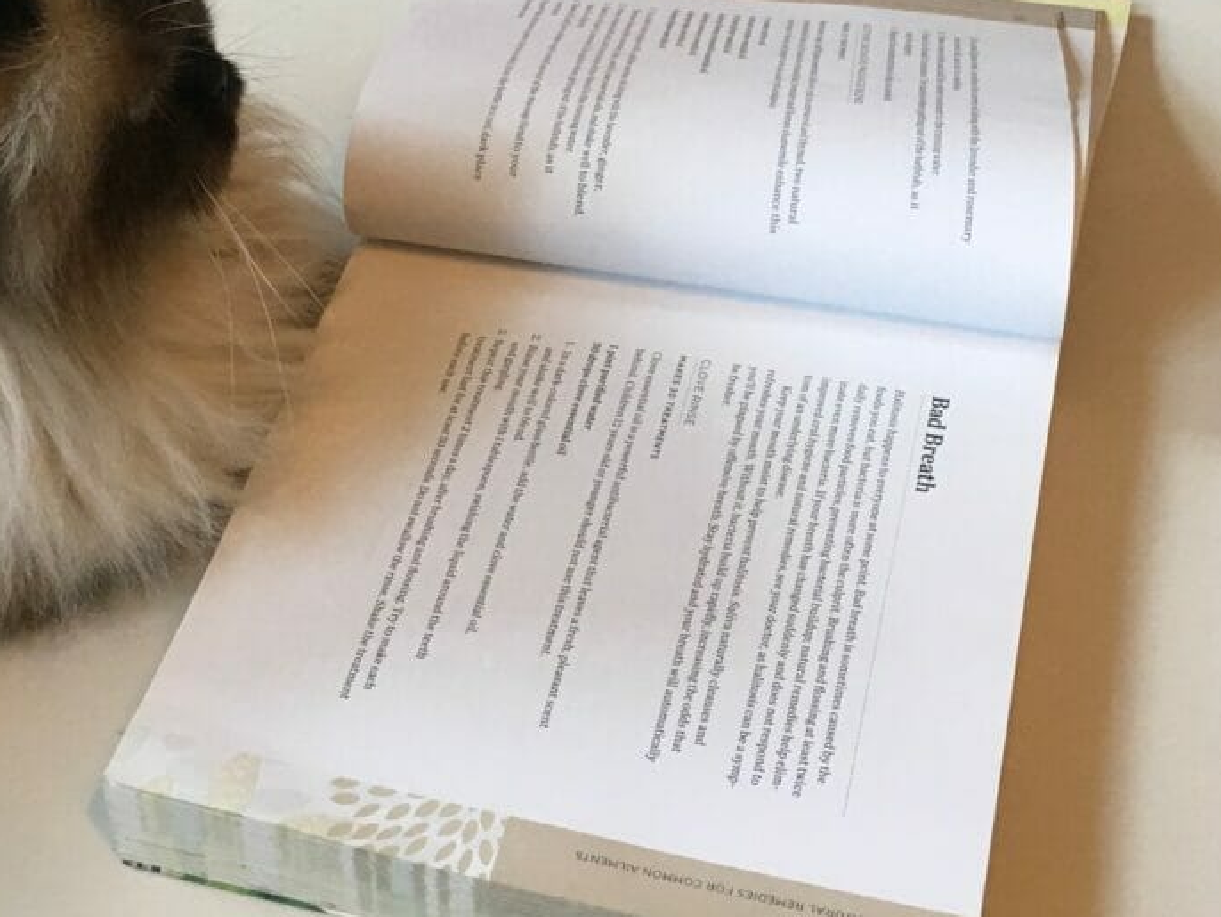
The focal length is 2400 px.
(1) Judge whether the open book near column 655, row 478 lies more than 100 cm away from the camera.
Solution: no
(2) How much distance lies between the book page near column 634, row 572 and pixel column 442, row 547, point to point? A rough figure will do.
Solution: around 6 cm
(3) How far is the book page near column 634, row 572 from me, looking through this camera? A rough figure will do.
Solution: around 67 cm
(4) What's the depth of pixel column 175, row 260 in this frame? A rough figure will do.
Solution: around 70 cm
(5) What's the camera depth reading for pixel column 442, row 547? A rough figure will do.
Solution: around 68 cm
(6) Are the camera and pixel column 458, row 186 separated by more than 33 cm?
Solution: yes
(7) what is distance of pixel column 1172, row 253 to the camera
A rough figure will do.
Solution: around 76 cm
